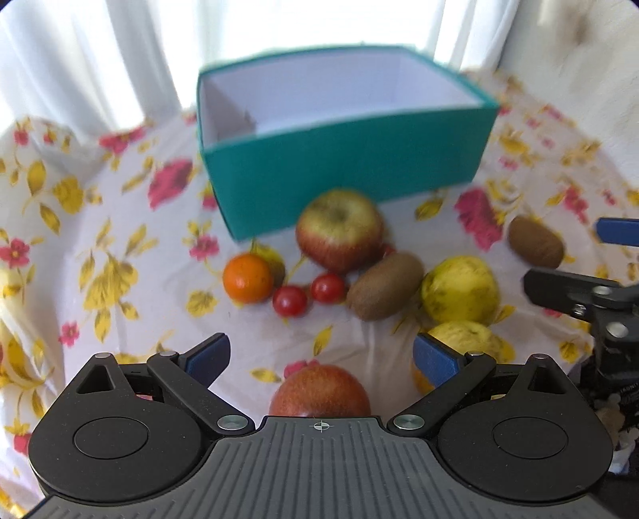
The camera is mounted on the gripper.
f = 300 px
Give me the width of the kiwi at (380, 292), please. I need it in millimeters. 38 mm.
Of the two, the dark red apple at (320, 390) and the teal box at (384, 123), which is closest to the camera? The dark red apple.
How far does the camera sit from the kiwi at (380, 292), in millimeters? 205 mm.
